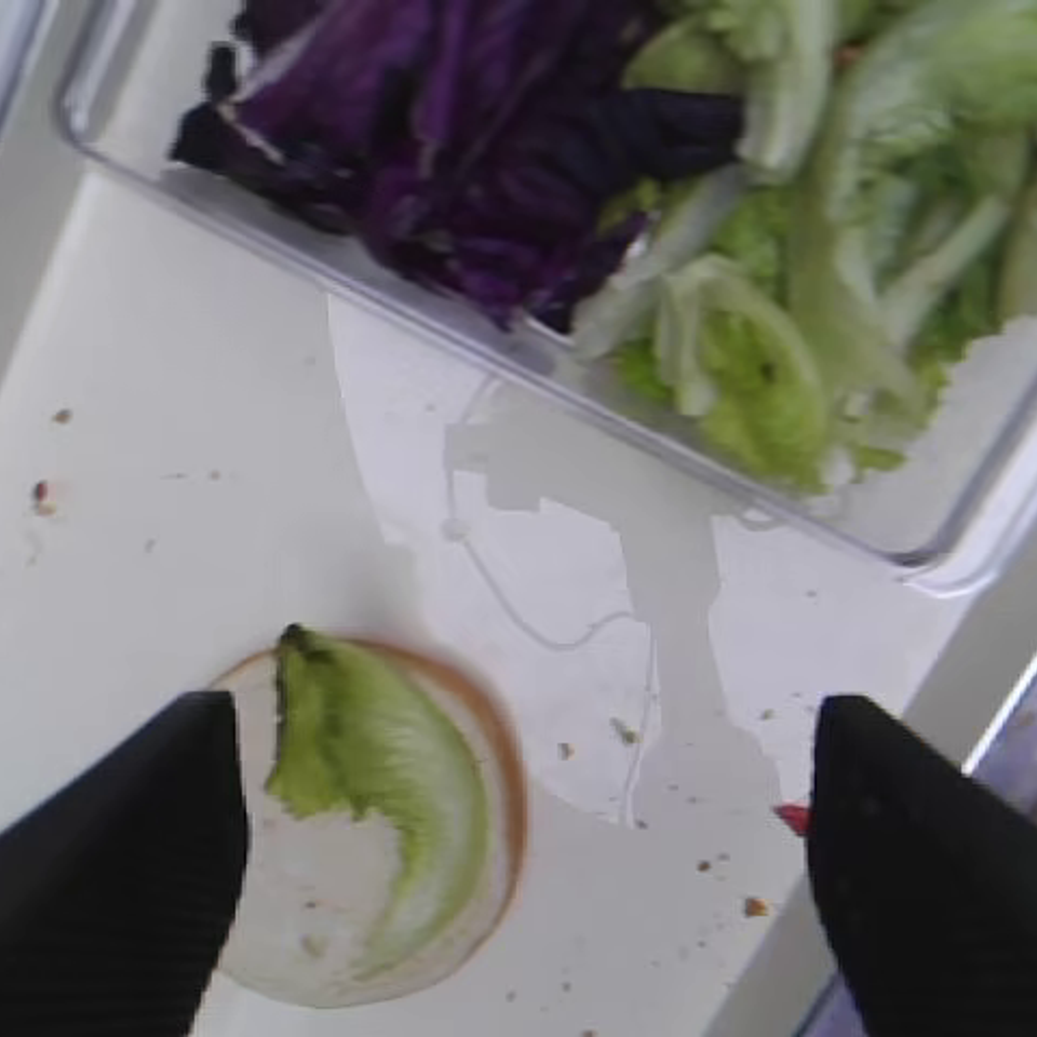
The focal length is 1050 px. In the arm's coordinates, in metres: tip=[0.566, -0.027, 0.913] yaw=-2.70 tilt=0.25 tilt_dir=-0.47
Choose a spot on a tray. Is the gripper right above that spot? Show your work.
Tray: pixel (1029, 394)
Going straight down, the gripper lands at: (610, 522)
Offset right in the picture ≈ 0.093 m
Offset up in the picture ≈ 0.032 m
Picture right, in the arm's axes = (cos(yaw), sin(yaw)) = (cos(-2.70), sin(-2.70)) = (-0.904, -0.427)
Picture up, in the arm's axes = (-sin(yaw), cos(yaw)) = (0.427, -0.904)
Move = offset right × picture right + offset up × picture up = 0.093 × (-0.904, -0.427) + 0.032 × (0.427, -0.904) = (-0.070, -0.069) m
Goal = tip + move = (0.566, -0.027) + (-0.070, -0.069) = (0.496, -0.096) m
Distance to move = √((-0.070)² + (-0.069)²) = 0.098 m
Lined up (within 0.02 m)? 0.098 ≥ 0.02, so no
